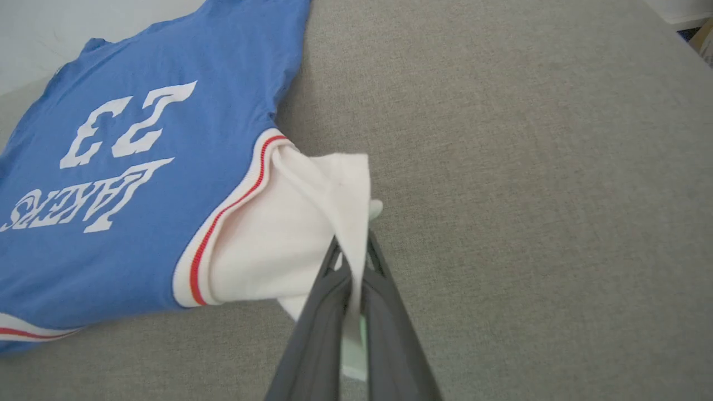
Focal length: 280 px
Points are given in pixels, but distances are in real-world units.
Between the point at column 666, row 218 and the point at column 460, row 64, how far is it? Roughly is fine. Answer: about 17 cm
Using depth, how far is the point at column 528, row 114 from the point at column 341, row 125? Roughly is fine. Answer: about 13 cm
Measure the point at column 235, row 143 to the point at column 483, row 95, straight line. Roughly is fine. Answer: about 19 cm
